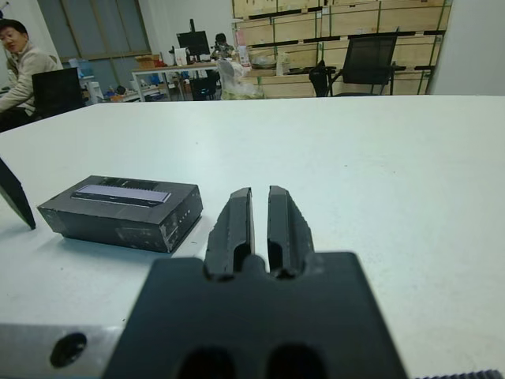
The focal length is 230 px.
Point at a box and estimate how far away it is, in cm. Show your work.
Position in the image: (146, 215)
Edge pixels: (40, 206), (197, 220)
Apparent span = √((197 − 40)² + (220 − 206)²) = 158 px
Actual span ≈ 12.5 cm
Distance = focal length × actual span ÷ apparent span = 230 × 12.5 ÷ 158 = 18.2 cm
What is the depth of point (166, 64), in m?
3.207
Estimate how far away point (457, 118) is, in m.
0.380
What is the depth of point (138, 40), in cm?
426.3
